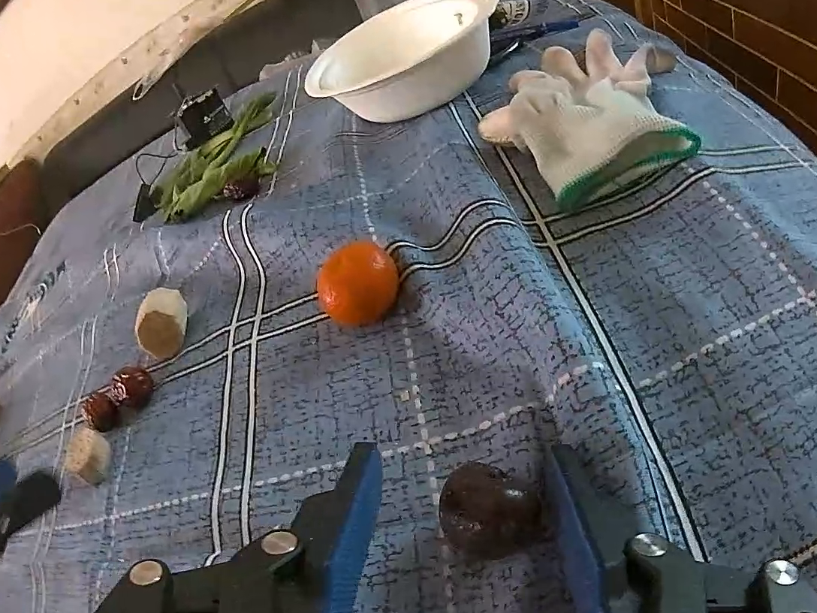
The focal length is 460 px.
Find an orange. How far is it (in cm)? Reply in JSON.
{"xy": [358, 281], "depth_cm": 16.8}
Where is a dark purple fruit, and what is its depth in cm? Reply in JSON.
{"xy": [492, 519], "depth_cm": 10.9}
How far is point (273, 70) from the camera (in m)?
0.786
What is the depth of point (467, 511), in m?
0.112
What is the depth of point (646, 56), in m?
0.212
